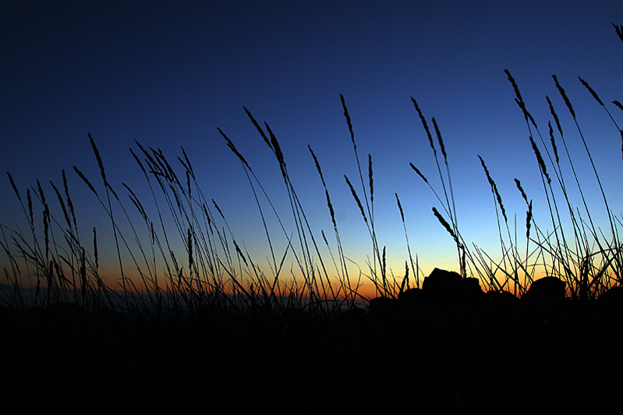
- How far away from the viewer does the silhouetted rock near [546, 290] sit? I need it in centimetres.
- roughly 146.7 cm
- Judging from the image, how far is the silhouetted rock near [546, 290] from pixel [440, 349]? I need it in centimetres.
- roughly 56.0 cm
- What's the distance from my viewpoint to pixel [440, 349]? I need it in centimetres.
- roughly 113.7 cm
- how far away is pixel [579, 346] from the camera in this shot
I need it in centimetres.
- roughly 113.9 cm
- please estimate depth for pixel [552, 327]
I need it in centimetres.
- roughly 119.6 cm
- In this picture, how far from the camera is pixel [610, 338]? I need it in centimetres.
- roughly 115.5 cm
- Between pixel [579, 346] and pixel [552, 327], how far is it? I need it in centimetres.
- roughly 7.7 cm
